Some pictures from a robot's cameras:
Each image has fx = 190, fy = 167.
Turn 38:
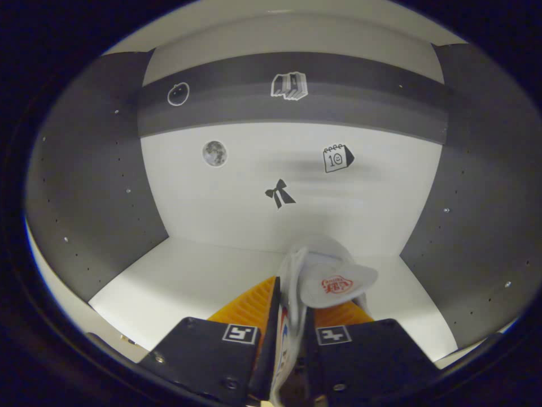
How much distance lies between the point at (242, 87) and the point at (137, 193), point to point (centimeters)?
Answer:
26.7
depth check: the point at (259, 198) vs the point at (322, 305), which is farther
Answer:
point at (259, 198)
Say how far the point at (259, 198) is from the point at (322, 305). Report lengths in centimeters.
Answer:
20.3
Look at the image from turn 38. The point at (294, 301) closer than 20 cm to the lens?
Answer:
Yes.
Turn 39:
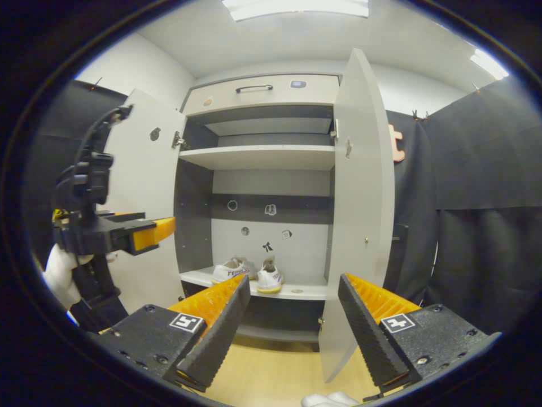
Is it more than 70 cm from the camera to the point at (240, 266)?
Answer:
No.
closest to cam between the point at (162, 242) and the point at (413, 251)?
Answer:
point at (162, 242)
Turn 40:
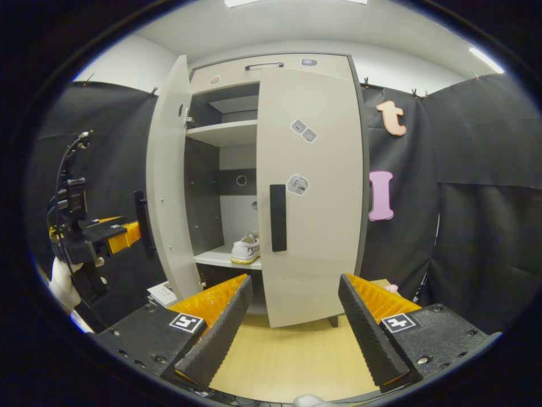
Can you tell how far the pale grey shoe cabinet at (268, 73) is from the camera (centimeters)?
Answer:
33.1
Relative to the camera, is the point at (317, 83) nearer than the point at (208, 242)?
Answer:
Yes.
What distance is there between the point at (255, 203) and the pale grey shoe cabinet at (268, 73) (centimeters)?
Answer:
56.5
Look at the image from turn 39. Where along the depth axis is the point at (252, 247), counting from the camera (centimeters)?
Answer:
74.9
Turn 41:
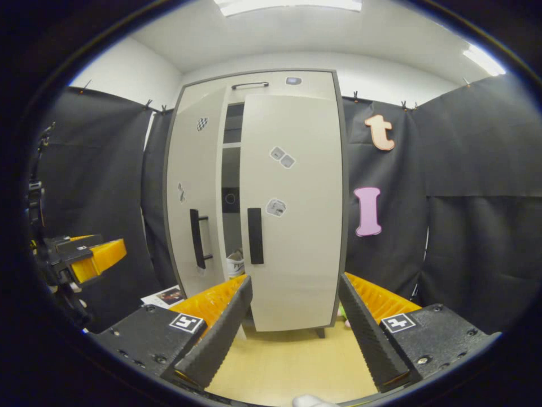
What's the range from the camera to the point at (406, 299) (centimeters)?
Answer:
92.1
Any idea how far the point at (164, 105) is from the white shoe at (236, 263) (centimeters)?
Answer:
143.2
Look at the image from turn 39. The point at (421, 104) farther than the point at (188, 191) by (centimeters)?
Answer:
21.5
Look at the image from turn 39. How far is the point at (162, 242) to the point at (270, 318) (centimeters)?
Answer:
48.9
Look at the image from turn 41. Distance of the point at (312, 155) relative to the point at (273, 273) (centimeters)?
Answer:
34.9
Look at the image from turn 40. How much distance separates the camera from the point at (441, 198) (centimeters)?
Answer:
76.1
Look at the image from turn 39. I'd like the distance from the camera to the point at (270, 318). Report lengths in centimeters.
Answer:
55.3
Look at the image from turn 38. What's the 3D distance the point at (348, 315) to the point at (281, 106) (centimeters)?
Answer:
24.6
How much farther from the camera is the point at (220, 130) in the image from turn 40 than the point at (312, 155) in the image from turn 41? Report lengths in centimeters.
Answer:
6.7
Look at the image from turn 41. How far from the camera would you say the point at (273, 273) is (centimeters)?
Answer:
43.3
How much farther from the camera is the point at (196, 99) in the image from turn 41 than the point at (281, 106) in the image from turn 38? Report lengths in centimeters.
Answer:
27.5
